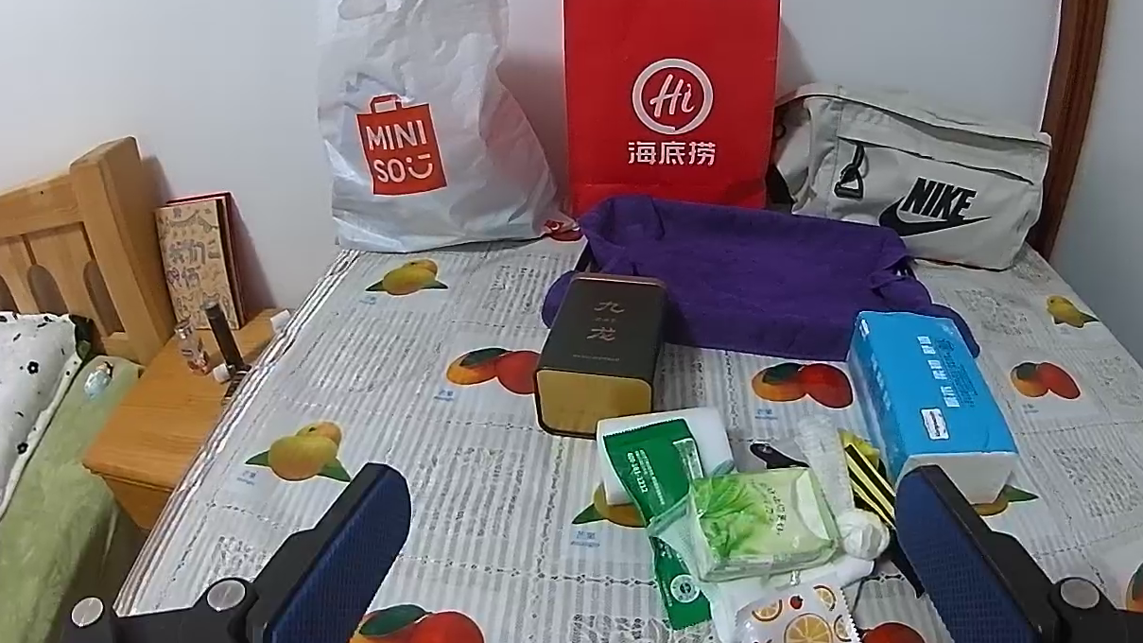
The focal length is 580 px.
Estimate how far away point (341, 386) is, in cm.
42.8
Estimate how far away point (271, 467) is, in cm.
34.5
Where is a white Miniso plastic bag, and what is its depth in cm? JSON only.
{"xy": [435, 156], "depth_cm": 52.5}
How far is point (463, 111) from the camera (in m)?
0.51
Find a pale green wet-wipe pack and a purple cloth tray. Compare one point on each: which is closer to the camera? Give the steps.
Pale green wet-wipe pack: pixel (760, 523), depth ~ 28.6 cm
Purple cloth tray: pixel (755, 280), depth ~ 58.3 cm
Compare the depths: 28.6 < 58.3
Closer to the camera: pale green wet-wipe pack
